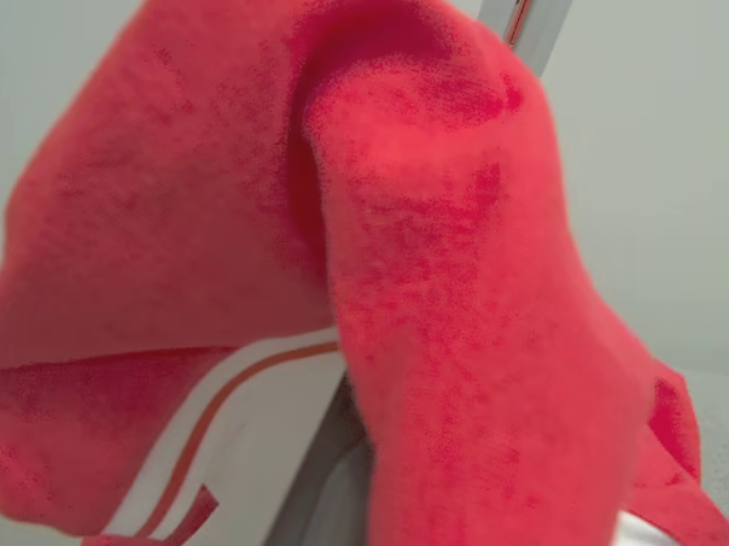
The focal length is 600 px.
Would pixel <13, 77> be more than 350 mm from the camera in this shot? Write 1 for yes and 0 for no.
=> 1
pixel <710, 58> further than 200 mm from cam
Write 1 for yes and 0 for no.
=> 1
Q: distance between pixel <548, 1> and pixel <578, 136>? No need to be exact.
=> About 148 mm apart.
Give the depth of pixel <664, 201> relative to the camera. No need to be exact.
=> 688 mm.
